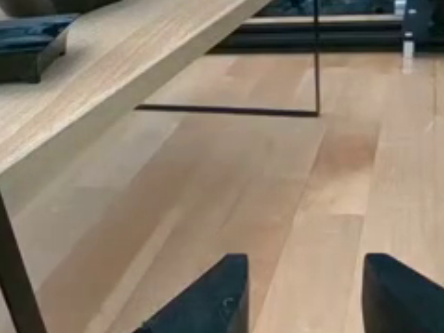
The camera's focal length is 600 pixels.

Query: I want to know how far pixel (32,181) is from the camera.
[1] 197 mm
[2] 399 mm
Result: [1]
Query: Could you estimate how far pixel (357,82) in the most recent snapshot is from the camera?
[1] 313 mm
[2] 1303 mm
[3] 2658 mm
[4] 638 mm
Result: [4]
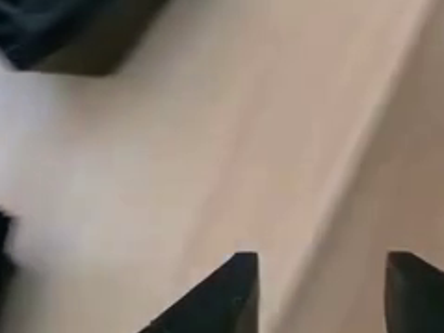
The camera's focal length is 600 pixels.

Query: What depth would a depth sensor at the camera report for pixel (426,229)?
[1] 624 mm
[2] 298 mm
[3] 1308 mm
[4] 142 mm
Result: [2]
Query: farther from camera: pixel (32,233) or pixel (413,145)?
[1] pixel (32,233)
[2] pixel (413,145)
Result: [2]
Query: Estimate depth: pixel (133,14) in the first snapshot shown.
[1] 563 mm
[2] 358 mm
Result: [2]
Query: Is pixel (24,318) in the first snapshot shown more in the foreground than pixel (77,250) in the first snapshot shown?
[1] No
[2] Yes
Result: [2]
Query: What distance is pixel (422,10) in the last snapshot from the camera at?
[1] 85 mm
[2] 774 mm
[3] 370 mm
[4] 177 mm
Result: [4]
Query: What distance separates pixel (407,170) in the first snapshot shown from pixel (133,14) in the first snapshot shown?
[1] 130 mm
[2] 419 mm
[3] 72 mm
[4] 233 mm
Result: [4]
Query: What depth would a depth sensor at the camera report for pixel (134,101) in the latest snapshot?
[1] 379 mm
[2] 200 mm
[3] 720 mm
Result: [2]
